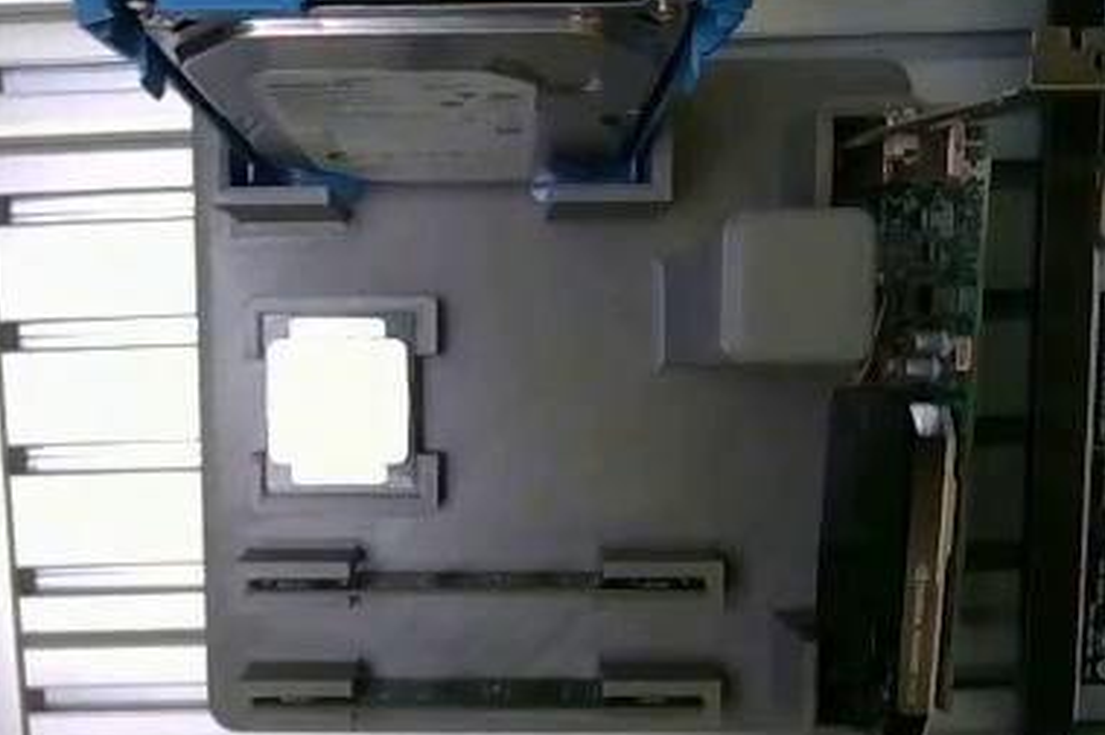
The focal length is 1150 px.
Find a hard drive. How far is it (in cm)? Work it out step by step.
Pixel: (395, 51)
Endpoints: (107, 42), (714, 50)
Size in pixels = sqrt((714 - 107)^2 + (50 - 42)^2) = 607 px
Actual size ≈ 11.4 cm
Depth = focal length * actual size / size in pixels = 1150 * 11.4 / 607 = 21.6 cm
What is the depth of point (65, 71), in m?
0.36
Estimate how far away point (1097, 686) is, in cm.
34.8
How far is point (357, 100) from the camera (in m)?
0.25
